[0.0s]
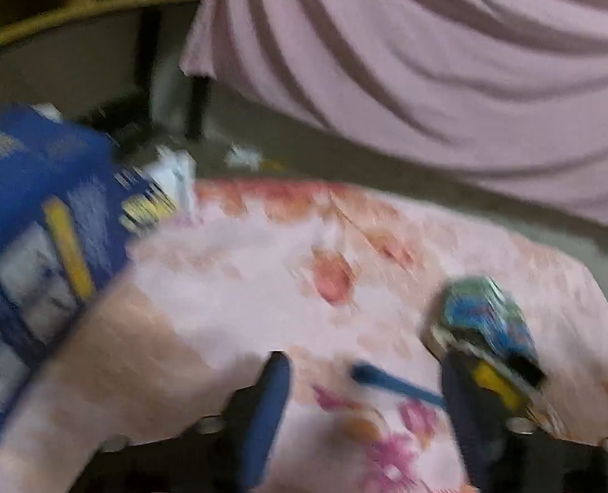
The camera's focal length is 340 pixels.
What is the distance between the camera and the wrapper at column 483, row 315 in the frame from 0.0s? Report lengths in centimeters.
18.2
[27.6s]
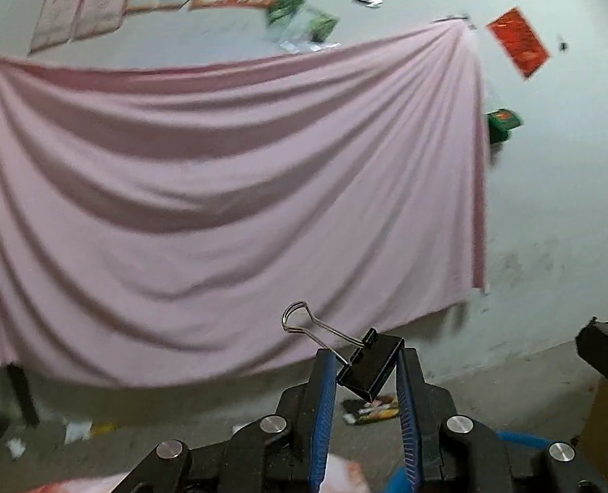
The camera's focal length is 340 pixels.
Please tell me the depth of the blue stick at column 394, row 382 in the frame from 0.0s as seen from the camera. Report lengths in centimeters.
14.6
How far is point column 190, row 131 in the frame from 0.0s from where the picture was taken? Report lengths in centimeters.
119.8
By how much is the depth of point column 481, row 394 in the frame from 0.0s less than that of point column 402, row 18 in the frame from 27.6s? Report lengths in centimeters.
96.0
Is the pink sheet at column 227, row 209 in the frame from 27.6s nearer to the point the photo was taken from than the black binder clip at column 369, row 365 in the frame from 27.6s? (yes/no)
No.
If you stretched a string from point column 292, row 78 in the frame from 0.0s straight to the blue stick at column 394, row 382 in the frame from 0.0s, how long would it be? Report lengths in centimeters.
91.2
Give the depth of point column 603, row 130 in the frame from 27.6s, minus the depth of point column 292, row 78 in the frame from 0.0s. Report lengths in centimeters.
45.2
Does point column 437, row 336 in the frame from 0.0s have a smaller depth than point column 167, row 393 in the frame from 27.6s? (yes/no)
Yes.
